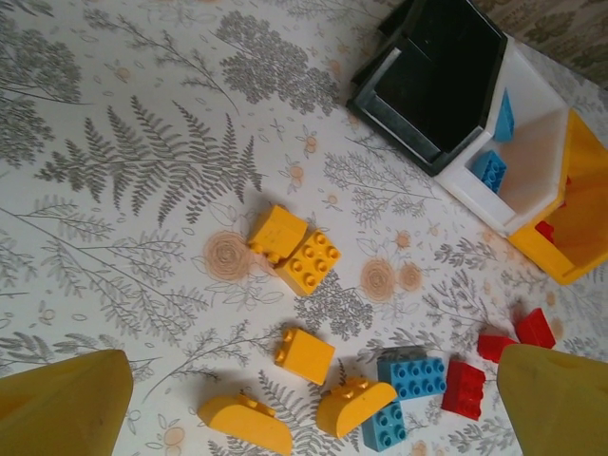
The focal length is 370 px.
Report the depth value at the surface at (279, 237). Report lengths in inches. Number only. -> 11.3
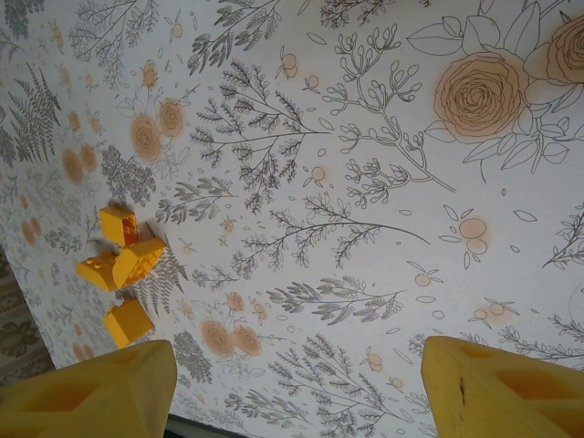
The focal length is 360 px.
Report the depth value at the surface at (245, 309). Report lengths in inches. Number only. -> 12.0
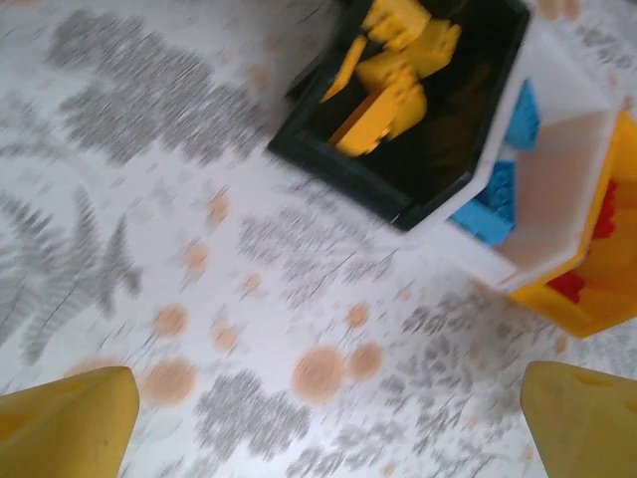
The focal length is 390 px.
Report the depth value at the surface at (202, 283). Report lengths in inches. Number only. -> 10.1
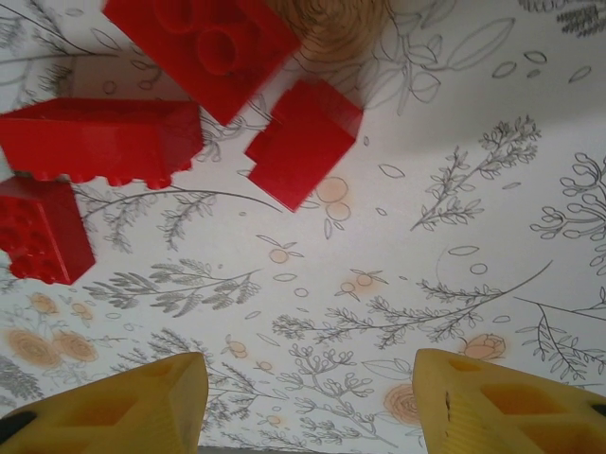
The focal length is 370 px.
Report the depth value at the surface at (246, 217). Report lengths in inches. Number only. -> 6.4
